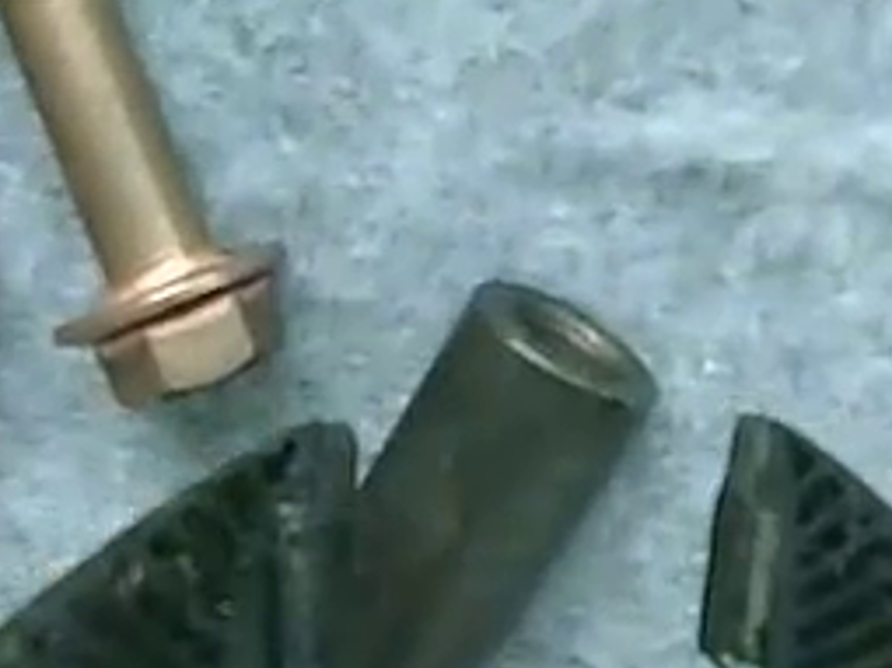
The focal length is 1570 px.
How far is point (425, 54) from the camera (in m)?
0.14
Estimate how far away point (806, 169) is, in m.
0.13
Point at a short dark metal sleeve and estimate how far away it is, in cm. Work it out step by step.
Position in the image: (526, 414)
Opposite edges: (383, 452), (559, 554)
Size in the image = √((559 − 383)² + (554 − 452)²) = 203 px
Real size ≈ 1.7 cm
Depth = focal length × real size ÷ size in the image = 1570 × 1.7 ÷ 203 = 13.1 cm
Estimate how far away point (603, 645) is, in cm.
14.4
